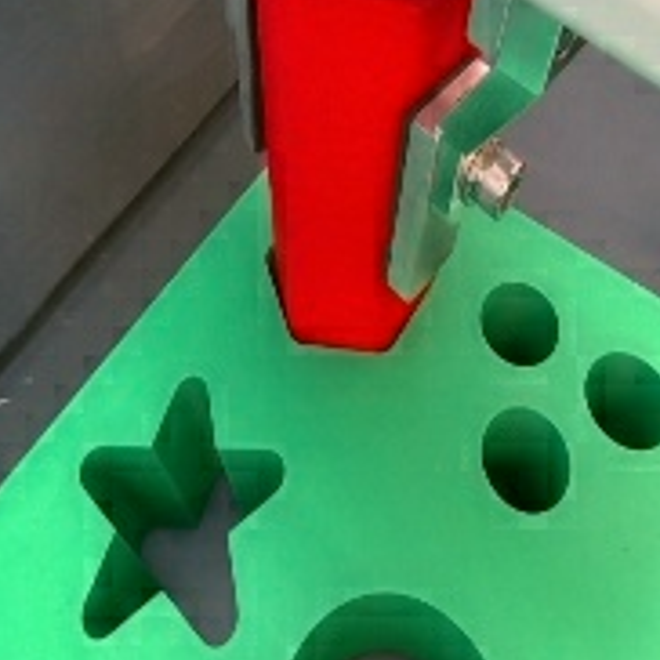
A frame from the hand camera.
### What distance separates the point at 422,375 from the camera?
Maybe 15.5 cm.

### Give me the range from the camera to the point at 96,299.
Approximately 24.2 cm.

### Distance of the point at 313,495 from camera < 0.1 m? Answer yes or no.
no

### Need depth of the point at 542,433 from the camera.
It's 15.2 cm away.

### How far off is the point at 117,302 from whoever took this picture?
24.0 cm.

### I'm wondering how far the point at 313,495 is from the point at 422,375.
I get 3.8 cm.

